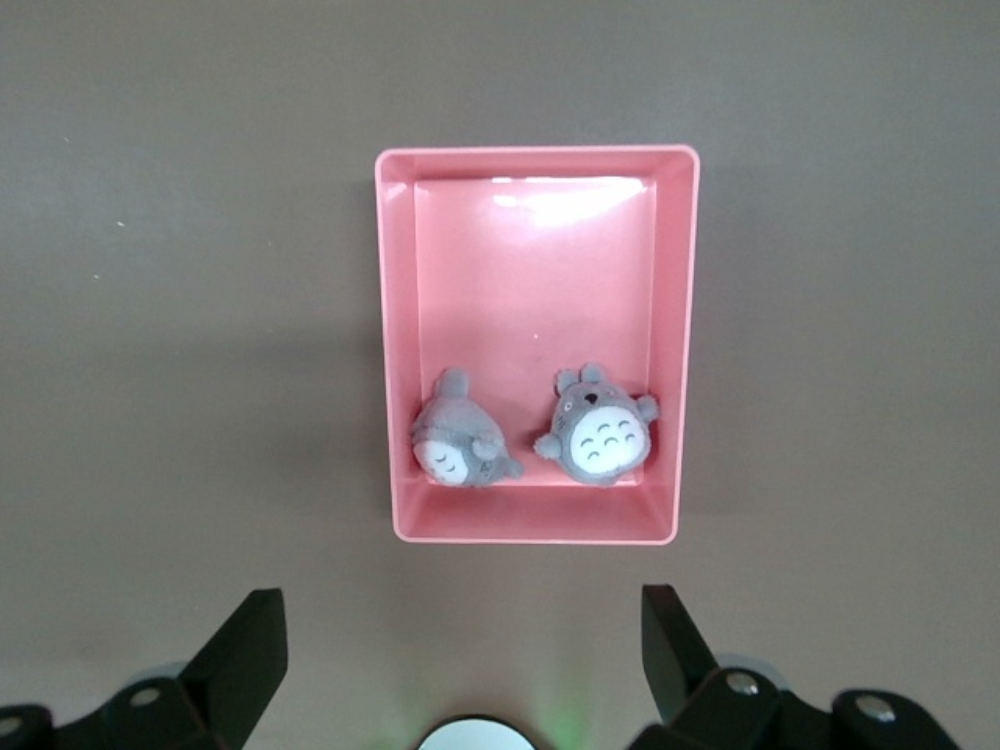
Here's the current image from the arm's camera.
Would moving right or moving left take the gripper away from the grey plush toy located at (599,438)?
left
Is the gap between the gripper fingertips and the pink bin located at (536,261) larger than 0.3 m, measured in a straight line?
Yes
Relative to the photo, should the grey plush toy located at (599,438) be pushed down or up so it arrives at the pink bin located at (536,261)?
up
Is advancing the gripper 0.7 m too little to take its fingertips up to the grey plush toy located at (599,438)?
No
